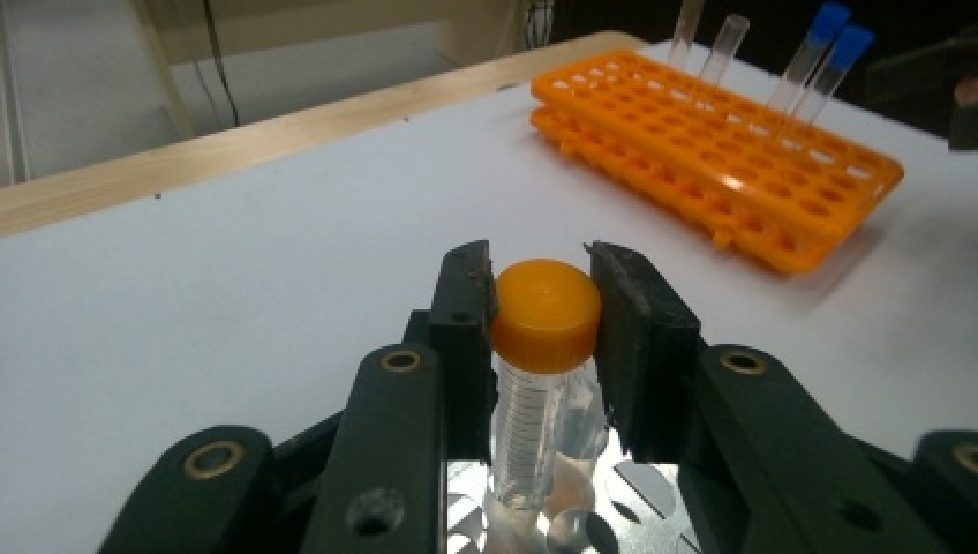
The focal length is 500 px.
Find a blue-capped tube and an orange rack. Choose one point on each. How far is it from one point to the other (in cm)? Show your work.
Blue-capped tube: pixel (819, 35), depth ≈ 30.0 cm
Orange rack: pixel (755, 174), depth ≈ 31.5 cm
Offset across the image ≈ 8.7 cm
Depth offset = 31.5 − 30.0 = 1.5 cm
Straight-line distance = √(offset across the image² + depth offset²) = √(8.7² + 1.5²) = 8.8 cm
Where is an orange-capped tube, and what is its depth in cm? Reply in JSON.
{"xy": [545, 326], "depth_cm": 9.5}
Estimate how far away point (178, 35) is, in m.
1.274
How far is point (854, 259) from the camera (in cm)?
33.5
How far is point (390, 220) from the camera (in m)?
0.338
